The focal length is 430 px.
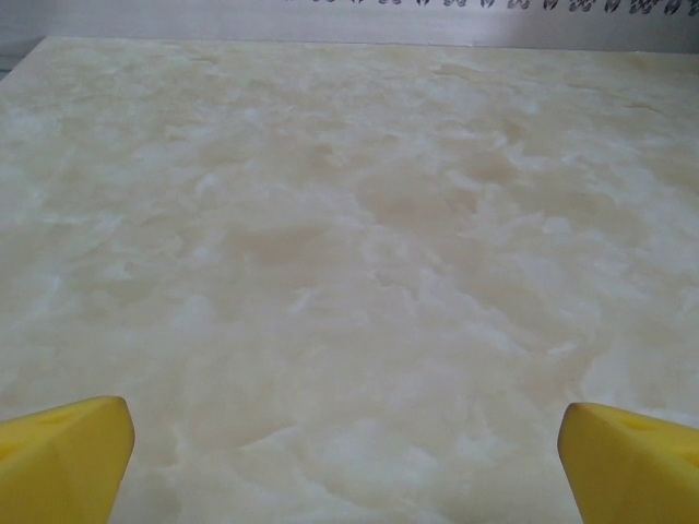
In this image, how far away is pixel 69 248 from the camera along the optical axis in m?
0.21

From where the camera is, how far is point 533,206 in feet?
0.83

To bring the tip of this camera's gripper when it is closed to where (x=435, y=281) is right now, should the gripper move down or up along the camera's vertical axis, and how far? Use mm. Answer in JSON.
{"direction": "up", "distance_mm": 27}

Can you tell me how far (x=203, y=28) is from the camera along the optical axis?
38.8cm

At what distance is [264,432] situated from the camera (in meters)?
0.16

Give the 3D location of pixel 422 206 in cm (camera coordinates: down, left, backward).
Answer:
(-3.4, -4.6, -24.9)

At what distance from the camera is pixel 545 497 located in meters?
0.15

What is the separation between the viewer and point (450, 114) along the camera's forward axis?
32.4cm

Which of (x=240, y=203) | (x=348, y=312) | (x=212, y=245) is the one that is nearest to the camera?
(x=348, y=312)

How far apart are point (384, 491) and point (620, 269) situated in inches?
6.70

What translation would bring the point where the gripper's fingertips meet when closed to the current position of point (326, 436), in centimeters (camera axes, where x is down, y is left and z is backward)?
(2.9, 0.7, -6.5)

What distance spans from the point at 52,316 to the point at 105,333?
1.08 inches

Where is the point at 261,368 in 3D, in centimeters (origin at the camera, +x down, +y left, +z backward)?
(4.2, 3.3, -17.6)

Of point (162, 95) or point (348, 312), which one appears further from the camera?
point (162, 95)

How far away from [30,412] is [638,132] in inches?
16.02

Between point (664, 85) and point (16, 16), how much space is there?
0.57 m

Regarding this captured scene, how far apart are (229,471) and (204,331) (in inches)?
2.38

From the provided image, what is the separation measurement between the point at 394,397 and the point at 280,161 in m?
0.17

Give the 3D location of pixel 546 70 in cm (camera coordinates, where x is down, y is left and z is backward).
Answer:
(-17.8, -18.6, -38.8)

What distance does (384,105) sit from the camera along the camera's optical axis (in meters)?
0.33

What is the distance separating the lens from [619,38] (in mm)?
418

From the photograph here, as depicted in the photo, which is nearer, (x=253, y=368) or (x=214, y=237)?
(x=253, y=368)

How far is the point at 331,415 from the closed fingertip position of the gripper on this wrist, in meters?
0.07

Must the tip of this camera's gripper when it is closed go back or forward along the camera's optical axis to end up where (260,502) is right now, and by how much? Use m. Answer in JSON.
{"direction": "forward", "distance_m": 0.049}

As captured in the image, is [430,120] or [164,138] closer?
[164,138]

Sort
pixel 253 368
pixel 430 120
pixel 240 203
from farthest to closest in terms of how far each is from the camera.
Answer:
1. pixel 430 120
2. pixel 240 203
3. pixel 253 368

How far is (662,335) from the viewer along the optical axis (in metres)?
0.20
